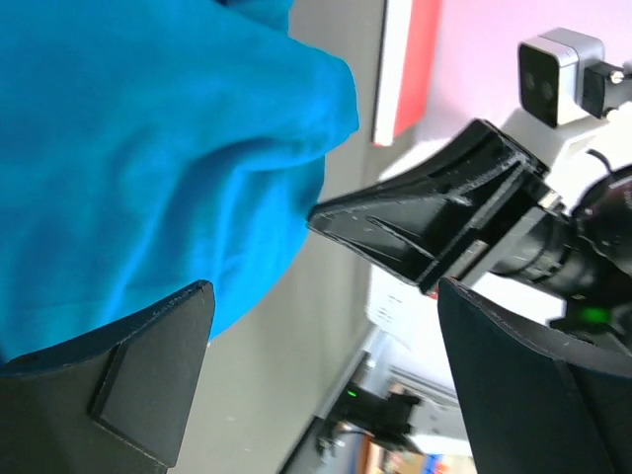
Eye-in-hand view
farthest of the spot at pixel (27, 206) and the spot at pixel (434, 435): spot at pixel (434, 435)
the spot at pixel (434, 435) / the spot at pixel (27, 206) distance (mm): 585
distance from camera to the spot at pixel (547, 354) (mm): 76
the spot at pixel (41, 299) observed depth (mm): 143
